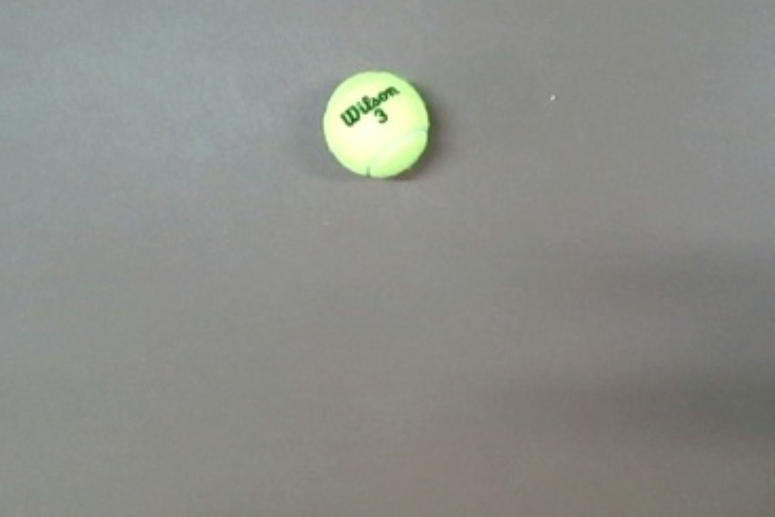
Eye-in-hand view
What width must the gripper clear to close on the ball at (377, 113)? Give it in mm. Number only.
67
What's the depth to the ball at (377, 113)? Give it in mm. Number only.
518
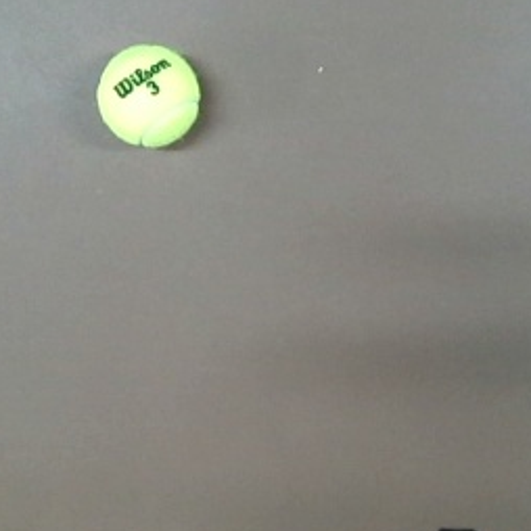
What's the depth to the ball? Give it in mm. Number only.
526
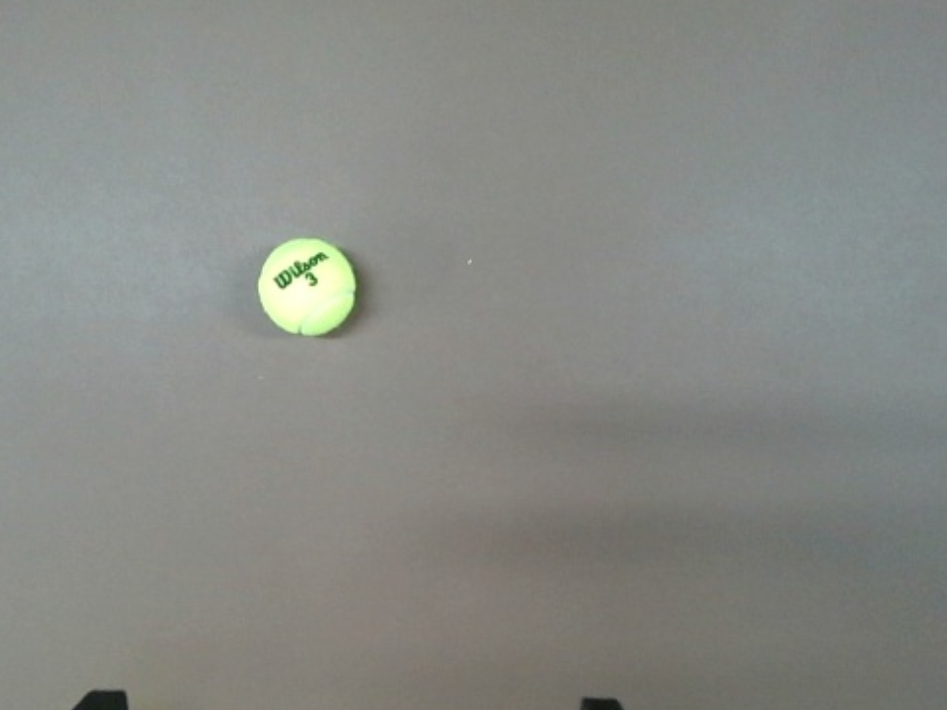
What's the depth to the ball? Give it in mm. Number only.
526
